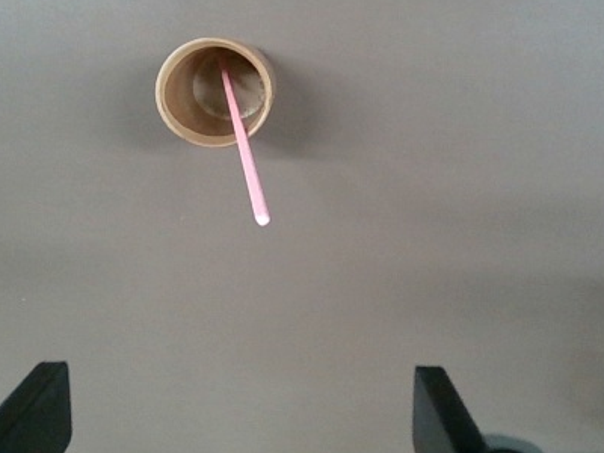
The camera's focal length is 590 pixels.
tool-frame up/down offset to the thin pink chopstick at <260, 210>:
0.5 inches up
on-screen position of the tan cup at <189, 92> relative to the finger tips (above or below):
Above
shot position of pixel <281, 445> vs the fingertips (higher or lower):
Lower
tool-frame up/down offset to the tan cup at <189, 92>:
3.3 inches up
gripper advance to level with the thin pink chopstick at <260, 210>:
7.5 inches
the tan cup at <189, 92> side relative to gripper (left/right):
Left
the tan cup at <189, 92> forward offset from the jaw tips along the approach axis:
14.1 inches
